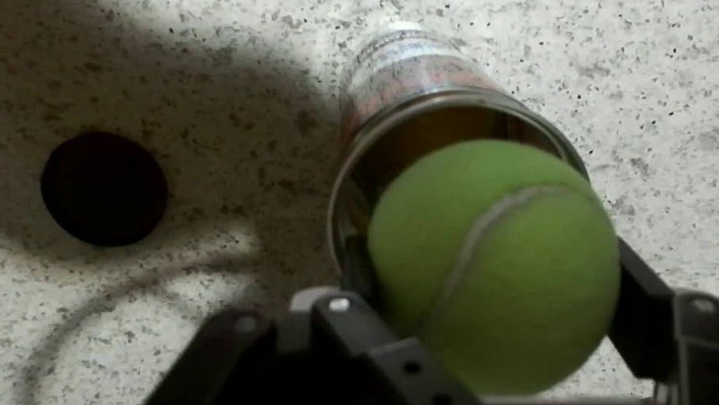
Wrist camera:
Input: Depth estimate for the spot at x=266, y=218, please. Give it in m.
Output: 0.405 m
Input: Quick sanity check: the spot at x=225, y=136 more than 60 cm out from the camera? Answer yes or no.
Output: No
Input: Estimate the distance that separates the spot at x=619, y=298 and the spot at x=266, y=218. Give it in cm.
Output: 29.3 cm
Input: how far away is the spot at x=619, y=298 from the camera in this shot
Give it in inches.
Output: 5.6 in
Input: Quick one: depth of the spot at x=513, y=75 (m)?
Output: 0.371 m
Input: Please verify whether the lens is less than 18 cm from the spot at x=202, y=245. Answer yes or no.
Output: No
